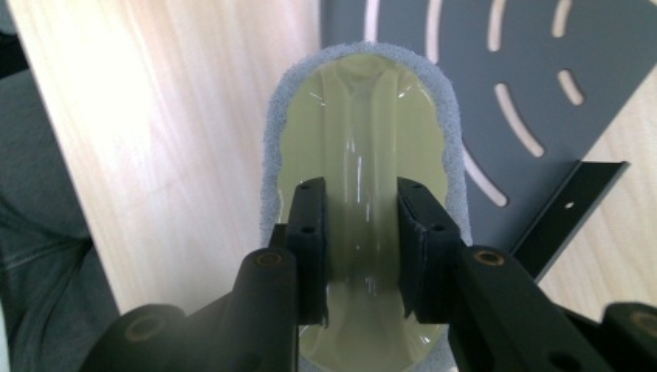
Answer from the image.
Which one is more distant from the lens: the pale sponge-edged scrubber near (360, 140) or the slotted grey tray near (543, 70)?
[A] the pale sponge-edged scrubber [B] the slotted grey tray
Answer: [B]
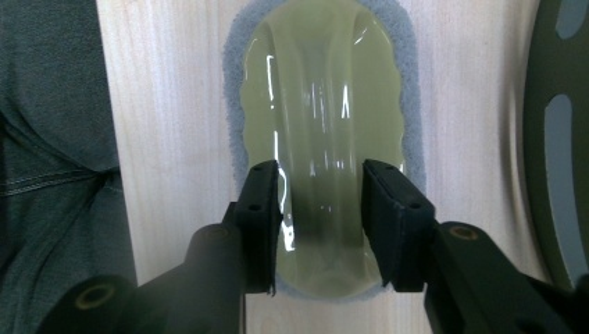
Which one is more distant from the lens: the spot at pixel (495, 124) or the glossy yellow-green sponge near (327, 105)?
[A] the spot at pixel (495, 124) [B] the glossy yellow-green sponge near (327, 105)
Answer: [A]
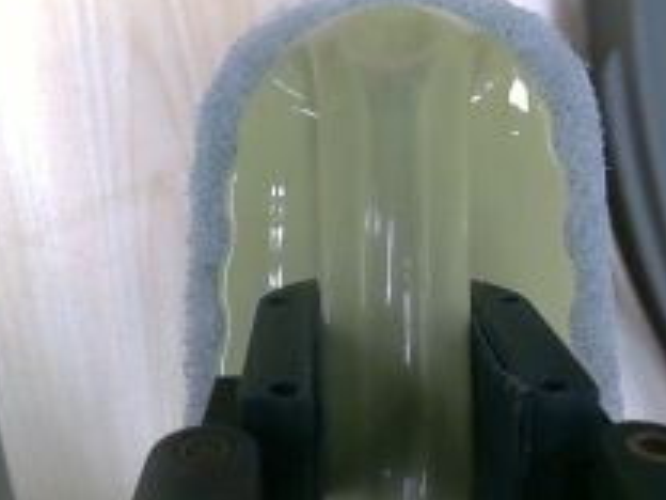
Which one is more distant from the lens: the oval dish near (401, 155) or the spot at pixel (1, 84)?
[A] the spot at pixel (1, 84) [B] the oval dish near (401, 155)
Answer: [A]
